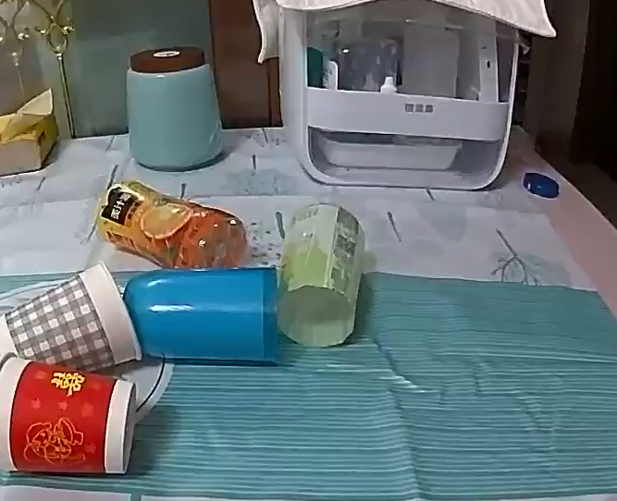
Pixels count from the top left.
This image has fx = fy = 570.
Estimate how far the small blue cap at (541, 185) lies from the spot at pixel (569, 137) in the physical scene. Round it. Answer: 231 centimetres
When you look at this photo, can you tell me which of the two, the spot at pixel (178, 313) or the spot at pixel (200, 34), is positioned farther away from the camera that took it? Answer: the spot at pixel (200, 34)
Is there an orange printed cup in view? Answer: yes
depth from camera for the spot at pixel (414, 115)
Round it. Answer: 59 centimetres
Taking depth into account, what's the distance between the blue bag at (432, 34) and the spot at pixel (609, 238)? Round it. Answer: The camera can't see the blue bag from here.
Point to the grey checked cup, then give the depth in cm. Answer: (69, 328), 32 centimetres
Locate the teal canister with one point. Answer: (176, 116)
